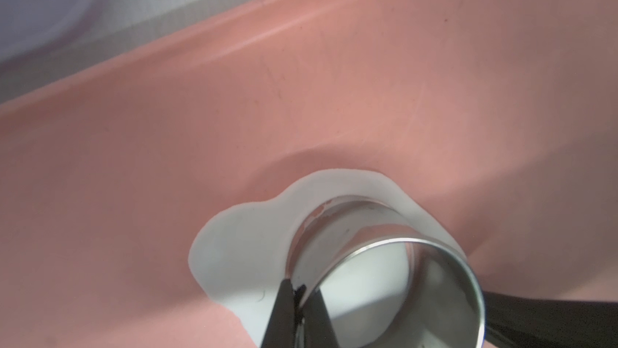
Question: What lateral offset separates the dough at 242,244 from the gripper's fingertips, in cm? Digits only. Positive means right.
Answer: -1.7

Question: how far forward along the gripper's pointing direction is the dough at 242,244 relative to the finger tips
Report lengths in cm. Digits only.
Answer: 1.7

